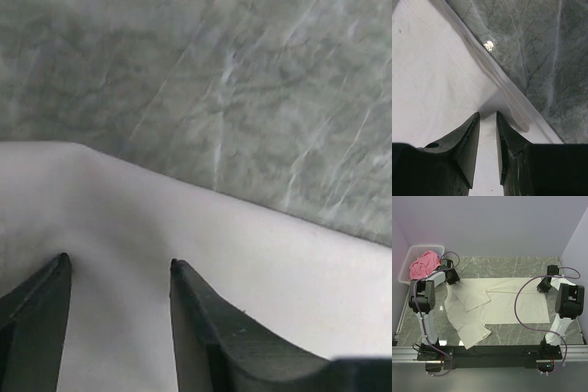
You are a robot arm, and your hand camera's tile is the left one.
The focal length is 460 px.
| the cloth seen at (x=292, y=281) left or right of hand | Right. |
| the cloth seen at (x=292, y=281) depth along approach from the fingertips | 1.9 cm. |
